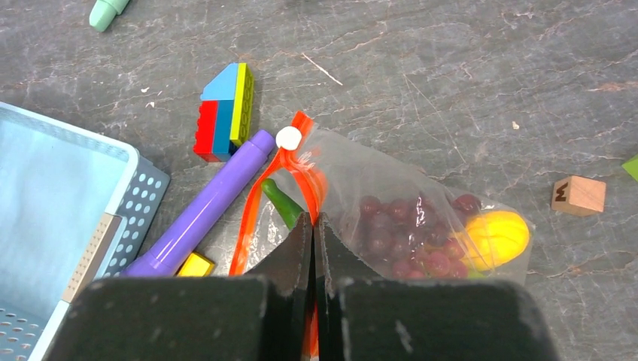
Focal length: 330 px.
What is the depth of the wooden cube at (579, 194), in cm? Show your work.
True size ≈ 3.7 cm
Edge pixels: (575, 214), (583, 177)
Size in the image = sqrt((583 - 575)^2 + (214 - 177)^2) = 38 px
Distance = focal length * true size / size in the image = 330 * 3.7 / 38 = 32.1 cm
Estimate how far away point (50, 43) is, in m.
0.45
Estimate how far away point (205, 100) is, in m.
0.37
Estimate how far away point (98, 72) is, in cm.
43.3
